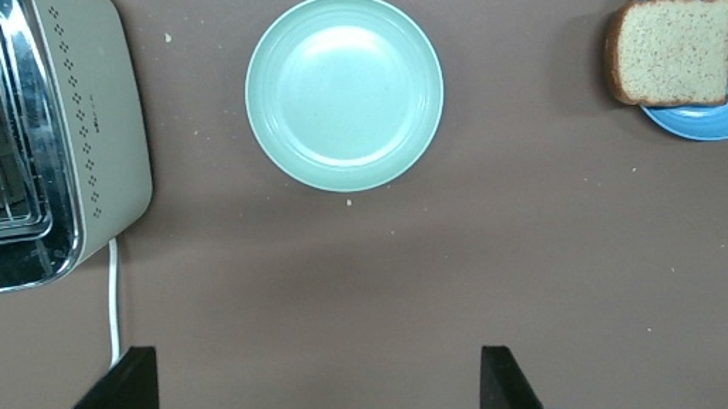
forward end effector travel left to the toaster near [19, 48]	0.23 m
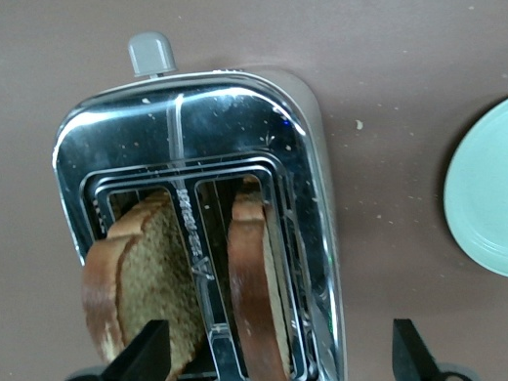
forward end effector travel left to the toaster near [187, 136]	0.04 m
